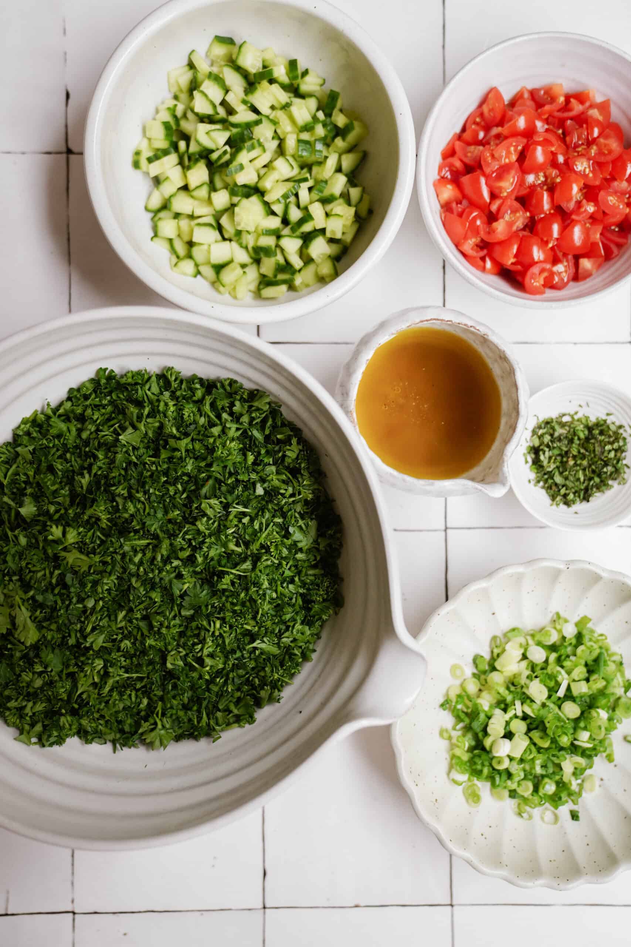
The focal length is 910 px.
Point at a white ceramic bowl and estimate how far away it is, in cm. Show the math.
Pixel: (502, 374)
Edges: (393, 315), (506, 489)
Span in the image = sqrt((506 - 393)^2 + (489 - 315)^2) = 207 px
Real span ≈ 11.0 cm
Depth = focal length * real span / span in the image = 910 * 11.0 / 207 = 48.4 cm
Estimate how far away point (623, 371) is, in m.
0.542
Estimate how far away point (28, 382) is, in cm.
44.6
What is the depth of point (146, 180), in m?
0.493
